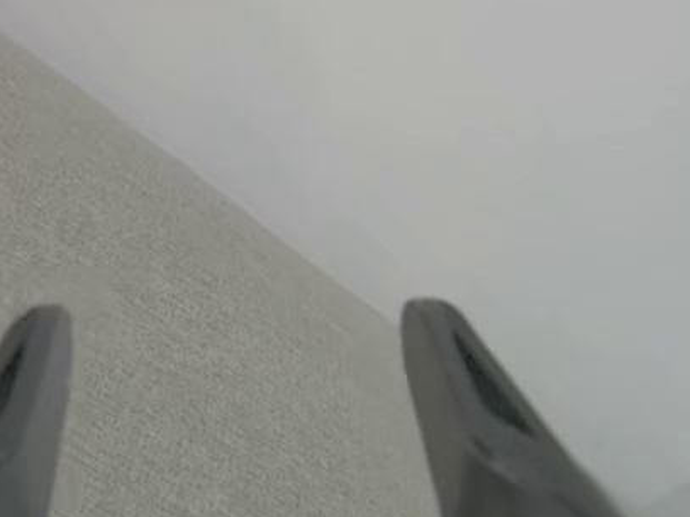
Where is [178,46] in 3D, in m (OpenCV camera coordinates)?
(-0.114, -0.145, 0.557)

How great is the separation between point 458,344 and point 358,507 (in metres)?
0.25

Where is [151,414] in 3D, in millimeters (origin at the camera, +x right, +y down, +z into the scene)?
(-66, 54, 285)

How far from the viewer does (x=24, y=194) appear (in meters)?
0.32

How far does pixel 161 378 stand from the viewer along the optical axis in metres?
0.30

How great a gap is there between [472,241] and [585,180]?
0.317 feet

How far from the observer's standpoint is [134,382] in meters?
0.29

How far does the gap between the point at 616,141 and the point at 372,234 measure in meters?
0.19

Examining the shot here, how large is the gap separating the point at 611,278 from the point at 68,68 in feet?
1.52

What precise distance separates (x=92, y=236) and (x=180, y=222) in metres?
0.06

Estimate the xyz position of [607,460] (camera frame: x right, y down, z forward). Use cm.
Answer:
(24.8, 19.2, 85.0)

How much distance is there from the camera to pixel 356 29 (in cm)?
56.7

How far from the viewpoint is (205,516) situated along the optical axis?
272 millimetres

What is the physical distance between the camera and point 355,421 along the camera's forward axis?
1.215 ft

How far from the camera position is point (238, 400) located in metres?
0.32

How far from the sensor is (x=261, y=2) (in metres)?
0.55

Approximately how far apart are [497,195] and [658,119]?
0.13 m

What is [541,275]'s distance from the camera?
2.330 ft
